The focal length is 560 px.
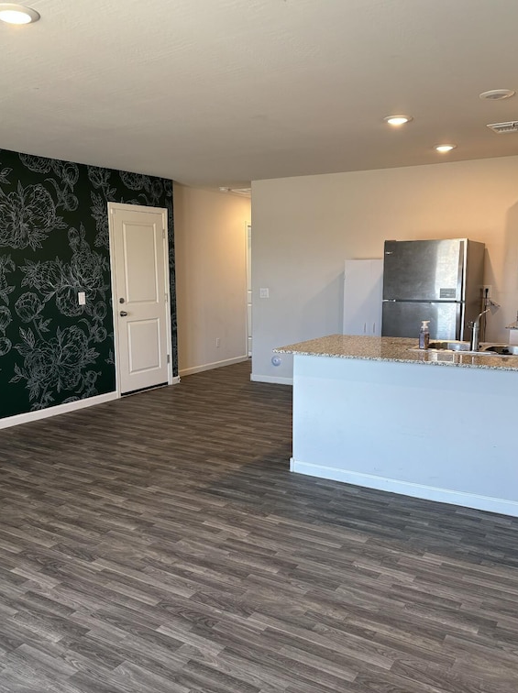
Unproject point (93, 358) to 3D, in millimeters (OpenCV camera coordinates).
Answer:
(-1772, 133, 5974)

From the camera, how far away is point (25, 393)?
529 cm

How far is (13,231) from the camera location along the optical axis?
201 inches

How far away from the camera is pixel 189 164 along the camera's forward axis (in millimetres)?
5722

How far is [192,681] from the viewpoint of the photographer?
1.95m

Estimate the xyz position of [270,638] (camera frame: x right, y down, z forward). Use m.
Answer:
(0.04, 1.15, 2.18)

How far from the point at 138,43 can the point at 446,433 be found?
107 inches

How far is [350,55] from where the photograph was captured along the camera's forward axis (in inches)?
111

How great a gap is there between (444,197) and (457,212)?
0.21 m

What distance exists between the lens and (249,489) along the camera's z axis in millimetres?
3687

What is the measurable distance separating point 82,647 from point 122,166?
4869 millimetres

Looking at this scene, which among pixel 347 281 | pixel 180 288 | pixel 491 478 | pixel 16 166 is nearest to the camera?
pixel 491 478

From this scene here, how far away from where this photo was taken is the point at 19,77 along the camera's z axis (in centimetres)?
309

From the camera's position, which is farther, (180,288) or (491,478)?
(180,288)

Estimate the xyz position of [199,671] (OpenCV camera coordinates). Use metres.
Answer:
(-0.22, 1.18, 2.00)

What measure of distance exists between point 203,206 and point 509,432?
5558 mm

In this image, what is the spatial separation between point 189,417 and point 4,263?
2.20 meters

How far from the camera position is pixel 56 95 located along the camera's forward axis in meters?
3.42

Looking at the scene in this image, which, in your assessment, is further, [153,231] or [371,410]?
[153,231]

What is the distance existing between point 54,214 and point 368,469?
3.86m

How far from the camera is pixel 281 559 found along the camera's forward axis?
2784 millimetres

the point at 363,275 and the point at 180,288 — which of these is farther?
the point at 180,288

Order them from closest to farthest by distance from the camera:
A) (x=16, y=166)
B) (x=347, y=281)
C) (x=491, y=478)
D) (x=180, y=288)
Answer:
(x=491, y=478) → (x=16, y=166) → (x=347, y=281) → (x=180, y=288)
